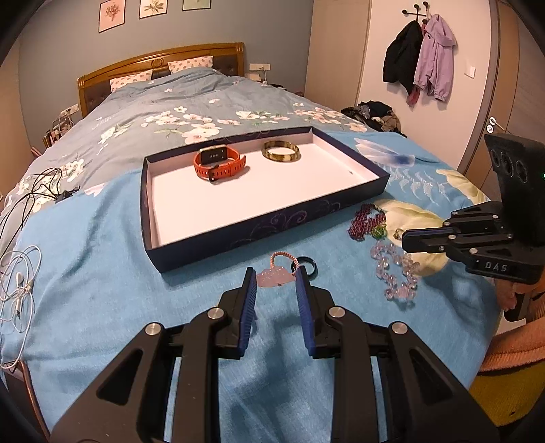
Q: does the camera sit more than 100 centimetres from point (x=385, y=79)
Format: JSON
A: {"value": true}
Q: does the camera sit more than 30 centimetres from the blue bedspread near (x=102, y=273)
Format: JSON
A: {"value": false}
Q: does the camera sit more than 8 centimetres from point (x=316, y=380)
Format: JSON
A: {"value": true}
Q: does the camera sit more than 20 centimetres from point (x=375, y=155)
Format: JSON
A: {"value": true}
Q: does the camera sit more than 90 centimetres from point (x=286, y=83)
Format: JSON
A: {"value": true}
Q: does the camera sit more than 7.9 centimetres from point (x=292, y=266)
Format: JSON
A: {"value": true}
